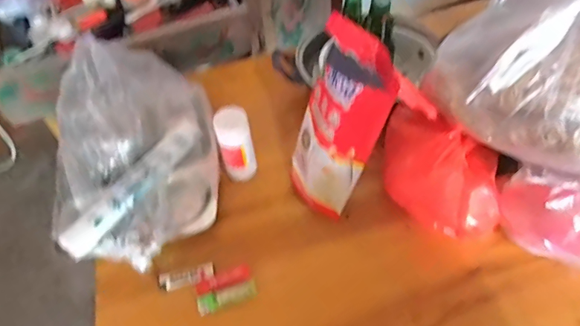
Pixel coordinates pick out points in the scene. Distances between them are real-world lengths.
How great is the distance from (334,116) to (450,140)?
6.49 inches

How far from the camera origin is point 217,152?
2.238 feet

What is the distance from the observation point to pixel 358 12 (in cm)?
69.3

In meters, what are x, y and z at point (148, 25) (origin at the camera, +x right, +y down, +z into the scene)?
(-0.306, -0.296, 0.899)

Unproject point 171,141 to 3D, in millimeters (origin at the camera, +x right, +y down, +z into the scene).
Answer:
(-196, -35, 690)

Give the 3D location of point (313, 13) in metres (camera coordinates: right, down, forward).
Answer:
(0.071, -0.454, 1.264)

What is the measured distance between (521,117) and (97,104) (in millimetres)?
589

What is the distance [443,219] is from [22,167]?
178.2 centimetres

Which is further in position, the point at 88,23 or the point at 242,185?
the point at 88,23

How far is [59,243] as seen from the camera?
1.950 ft

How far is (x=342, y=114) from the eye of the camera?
52.8cm

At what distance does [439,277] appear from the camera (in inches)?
21.66

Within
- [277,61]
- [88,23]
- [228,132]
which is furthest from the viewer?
[88,23]

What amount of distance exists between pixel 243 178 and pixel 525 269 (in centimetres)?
42.8

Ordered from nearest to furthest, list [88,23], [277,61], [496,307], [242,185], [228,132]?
[496,307]
[228,132]
[242,185]
[277,61]
[88,23]

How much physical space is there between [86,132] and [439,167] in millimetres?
527

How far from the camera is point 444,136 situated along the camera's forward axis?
22.32 inches

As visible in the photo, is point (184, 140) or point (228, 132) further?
point (184, 140)

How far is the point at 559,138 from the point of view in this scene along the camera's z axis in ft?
1.447

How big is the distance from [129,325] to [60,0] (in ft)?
2.886

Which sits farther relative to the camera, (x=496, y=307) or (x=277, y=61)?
(x=277, y=61)

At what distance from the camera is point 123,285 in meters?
0.569

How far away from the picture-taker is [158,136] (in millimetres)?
727
